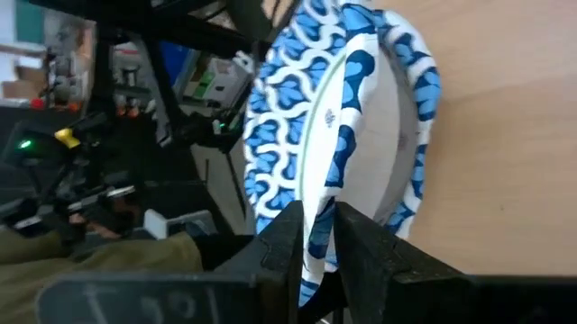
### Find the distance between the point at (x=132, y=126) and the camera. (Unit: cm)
about 309.5 cm

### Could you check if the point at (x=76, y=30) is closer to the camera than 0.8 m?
nope

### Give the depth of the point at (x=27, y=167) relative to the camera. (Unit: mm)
about 407 mm

